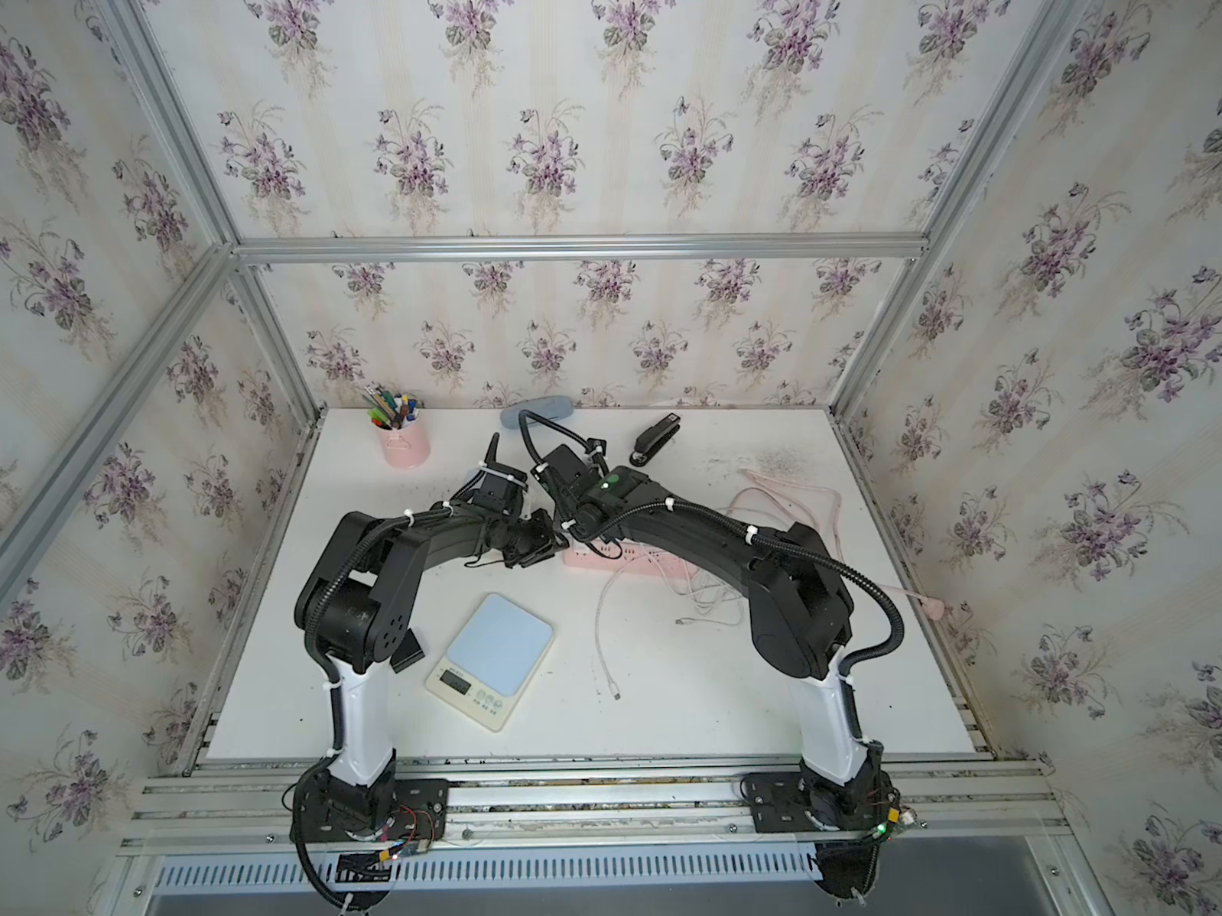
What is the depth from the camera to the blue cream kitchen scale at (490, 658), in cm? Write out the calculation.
Edge pixels: (459, 712), (520, 605)
Physical size ≈ 17.8 cm
Size in pixels = √((520 - 459)² + (712 - 605)²) = 123 px
Focal length ≈ 560 px
Depth = focal length · physical size / size in pixels = 560 · 17.8 / 123 = 81.0 cm
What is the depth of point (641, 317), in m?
1.101
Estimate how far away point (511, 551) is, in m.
0.867
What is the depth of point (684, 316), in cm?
110.3
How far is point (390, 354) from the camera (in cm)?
114.5
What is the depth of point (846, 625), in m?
0.558
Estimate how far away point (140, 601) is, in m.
0.768
